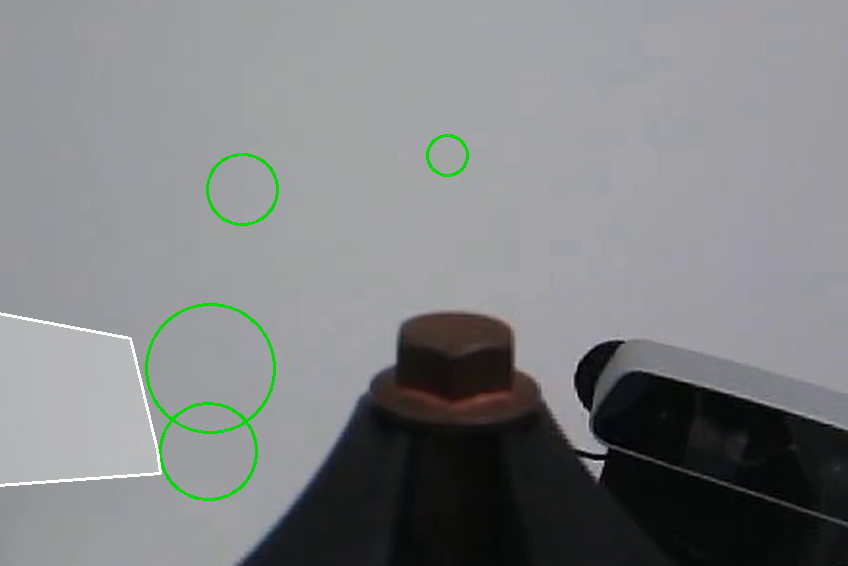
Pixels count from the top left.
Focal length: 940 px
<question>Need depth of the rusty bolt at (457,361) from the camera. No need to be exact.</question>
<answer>Around 0.11 meters</answer>
